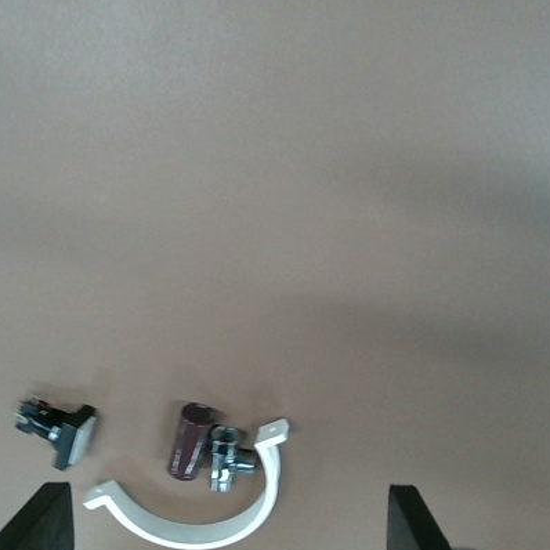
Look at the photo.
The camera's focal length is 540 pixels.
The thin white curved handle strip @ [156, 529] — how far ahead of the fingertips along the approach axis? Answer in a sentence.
It's 31.6 cm.
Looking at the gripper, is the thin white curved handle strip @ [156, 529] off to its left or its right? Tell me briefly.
Easy: left.
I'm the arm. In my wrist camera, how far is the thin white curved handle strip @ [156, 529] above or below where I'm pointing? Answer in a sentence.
I'd say 16.8 cm down.
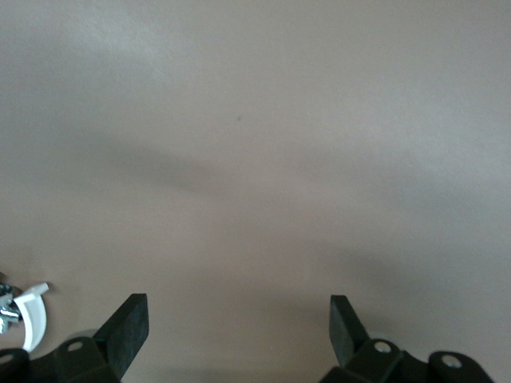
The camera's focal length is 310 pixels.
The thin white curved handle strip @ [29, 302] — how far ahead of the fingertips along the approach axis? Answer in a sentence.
It's 19.0 cm.
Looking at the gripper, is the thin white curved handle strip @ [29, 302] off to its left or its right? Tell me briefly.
Easy: left.
